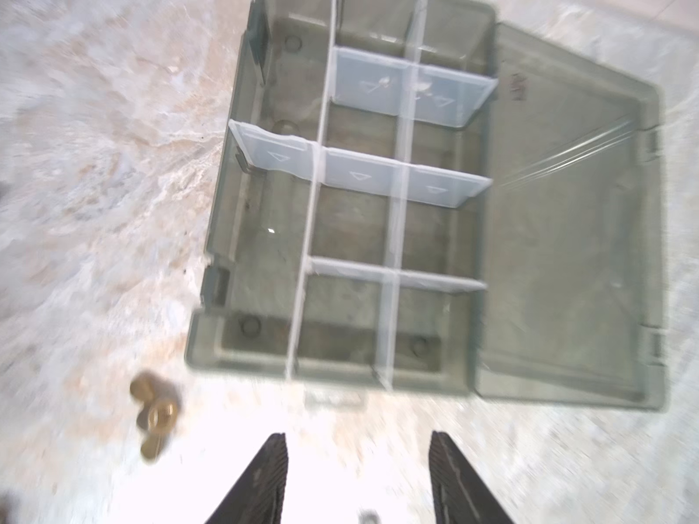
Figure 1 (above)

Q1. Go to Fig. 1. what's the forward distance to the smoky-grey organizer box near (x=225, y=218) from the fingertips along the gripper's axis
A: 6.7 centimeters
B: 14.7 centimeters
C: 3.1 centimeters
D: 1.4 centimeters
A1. B

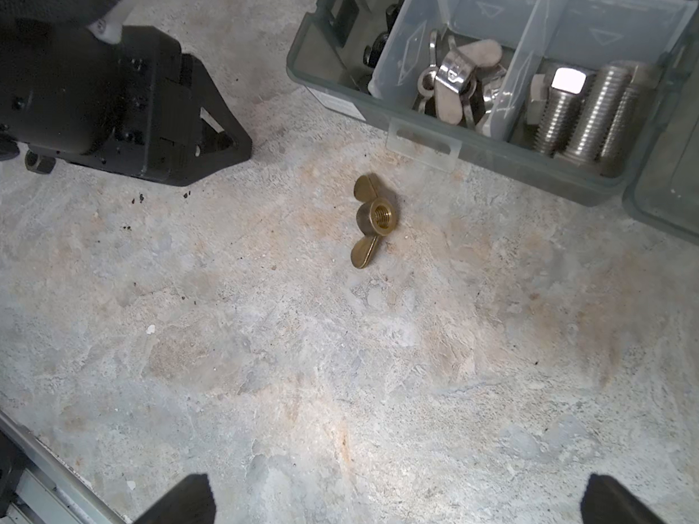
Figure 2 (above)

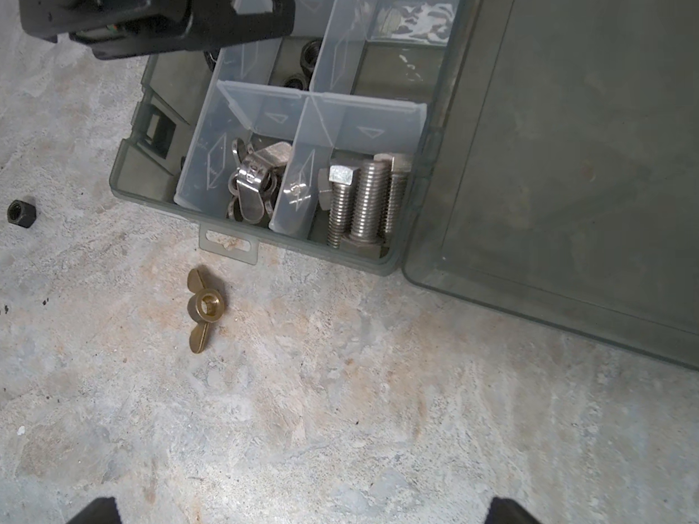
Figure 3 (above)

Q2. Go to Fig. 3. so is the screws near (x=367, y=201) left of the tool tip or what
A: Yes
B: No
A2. B

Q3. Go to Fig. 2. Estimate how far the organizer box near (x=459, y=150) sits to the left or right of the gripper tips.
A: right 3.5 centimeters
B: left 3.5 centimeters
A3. A

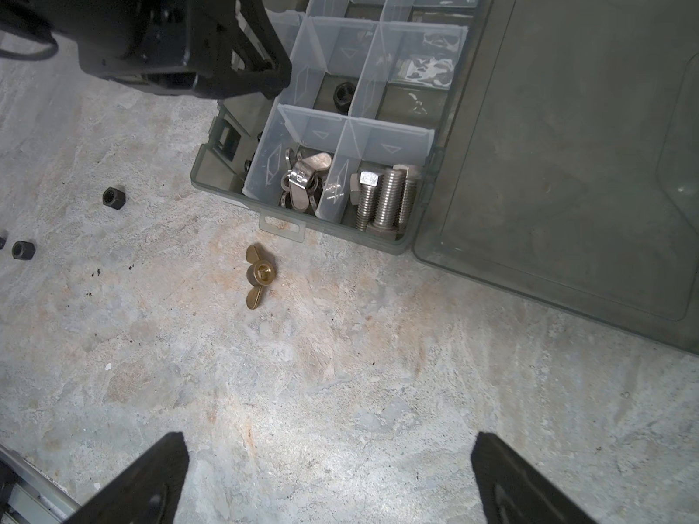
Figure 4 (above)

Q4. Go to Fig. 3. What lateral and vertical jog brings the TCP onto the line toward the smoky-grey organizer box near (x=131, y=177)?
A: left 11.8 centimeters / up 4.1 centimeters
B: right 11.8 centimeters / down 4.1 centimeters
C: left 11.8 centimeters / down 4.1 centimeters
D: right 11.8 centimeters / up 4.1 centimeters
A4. A

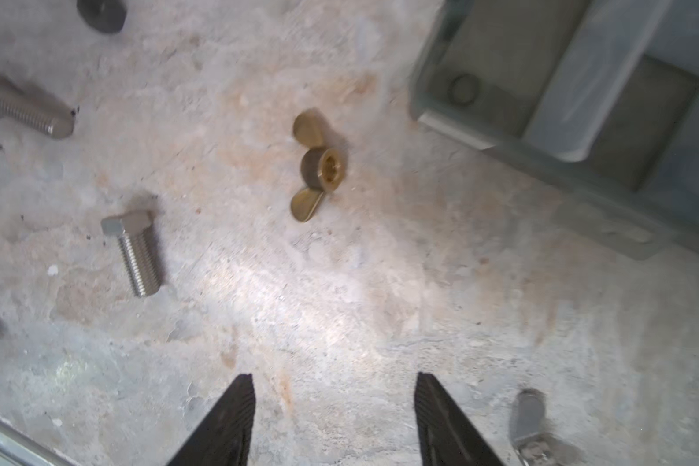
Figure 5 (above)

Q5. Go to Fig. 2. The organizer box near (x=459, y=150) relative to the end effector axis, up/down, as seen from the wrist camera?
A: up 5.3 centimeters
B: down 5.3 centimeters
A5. A

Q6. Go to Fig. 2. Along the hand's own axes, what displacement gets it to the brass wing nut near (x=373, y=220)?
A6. left 1.2 centimeters / up 1.0 centimeters / forward 16.3 centimeters

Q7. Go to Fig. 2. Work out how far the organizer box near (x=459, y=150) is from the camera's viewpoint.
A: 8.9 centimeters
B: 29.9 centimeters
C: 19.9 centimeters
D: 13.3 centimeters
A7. C

